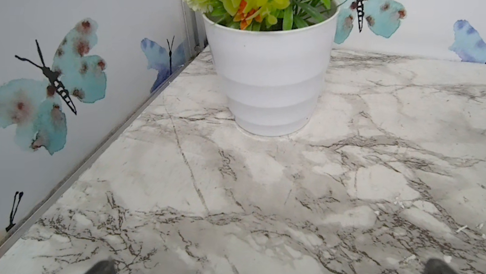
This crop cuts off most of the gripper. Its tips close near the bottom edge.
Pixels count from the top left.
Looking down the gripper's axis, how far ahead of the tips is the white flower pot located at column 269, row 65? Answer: 6.8 inches
